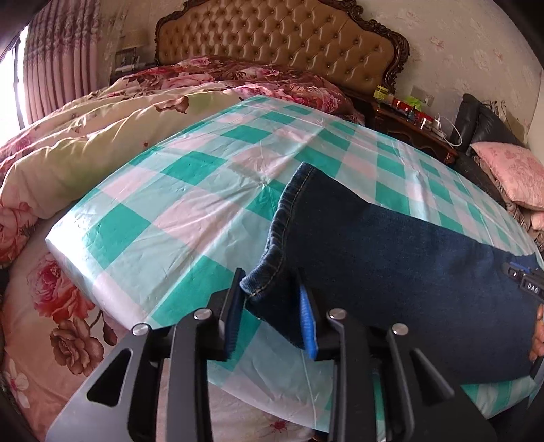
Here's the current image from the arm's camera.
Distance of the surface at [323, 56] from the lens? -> 103.0 centimeters from the camera.
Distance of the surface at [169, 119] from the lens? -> 38.0 centimeters from the camera.
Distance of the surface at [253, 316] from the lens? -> 12.3 centimeters from the camera.
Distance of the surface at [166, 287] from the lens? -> 12.6 centimeters from the camera.
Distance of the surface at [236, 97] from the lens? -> 51.9 centimeters from the camera.
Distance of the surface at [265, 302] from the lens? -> 10.4 centimeters from the camera.
